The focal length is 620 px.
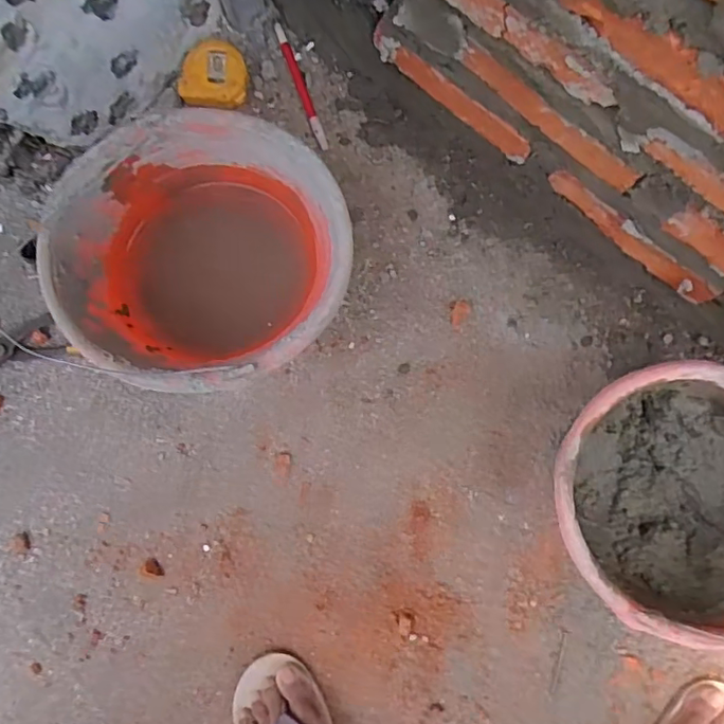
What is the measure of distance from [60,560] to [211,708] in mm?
231

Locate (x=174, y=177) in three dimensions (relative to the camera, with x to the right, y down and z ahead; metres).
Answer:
(-0.173, -0.170, 0.568)

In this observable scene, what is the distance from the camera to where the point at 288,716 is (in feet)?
2.10

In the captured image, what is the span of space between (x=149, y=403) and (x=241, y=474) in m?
0.13

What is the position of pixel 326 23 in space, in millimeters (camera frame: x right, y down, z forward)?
(-37, -356, 650)

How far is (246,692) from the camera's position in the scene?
2.173 ft

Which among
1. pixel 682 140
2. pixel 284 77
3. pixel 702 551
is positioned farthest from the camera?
pixel 284 77

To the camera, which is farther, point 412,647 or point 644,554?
point 412,647

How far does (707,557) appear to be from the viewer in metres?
0.59

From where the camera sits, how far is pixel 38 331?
665mm

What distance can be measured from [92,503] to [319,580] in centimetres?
26.4

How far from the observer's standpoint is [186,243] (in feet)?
2.04

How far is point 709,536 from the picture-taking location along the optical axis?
1.943ft

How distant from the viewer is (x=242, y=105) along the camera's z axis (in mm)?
662

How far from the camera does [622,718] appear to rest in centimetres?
67.7

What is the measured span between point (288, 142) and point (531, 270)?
306 mm

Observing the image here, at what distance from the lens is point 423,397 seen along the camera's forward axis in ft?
2.23

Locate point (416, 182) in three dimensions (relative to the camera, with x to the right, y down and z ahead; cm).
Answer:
(6.0, -19.6, 67.6)

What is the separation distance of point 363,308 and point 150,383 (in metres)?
0.26

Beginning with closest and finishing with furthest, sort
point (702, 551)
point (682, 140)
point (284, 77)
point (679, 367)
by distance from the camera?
1. point (682, 140)
2. point (679, 367)
3. point (702, 551)
4. point (284, 77)

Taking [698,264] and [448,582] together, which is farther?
[448,582]

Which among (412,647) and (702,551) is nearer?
(702,551)

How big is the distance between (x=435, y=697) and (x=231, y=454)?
13.66 inches
